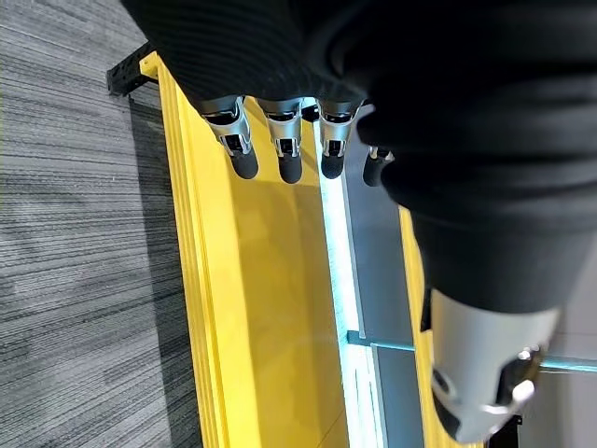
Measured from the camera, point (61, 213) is 47.0cm away.
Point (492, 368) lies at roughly 6.1cm from the camera.
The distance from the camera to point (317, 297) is 74.3cm.
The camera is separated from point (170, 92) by 47.0cm.
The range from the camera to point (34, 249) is 43.9cm.
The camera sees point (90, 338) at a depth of 48.8cm.
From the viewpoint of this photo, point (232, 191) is 53.5cm away.
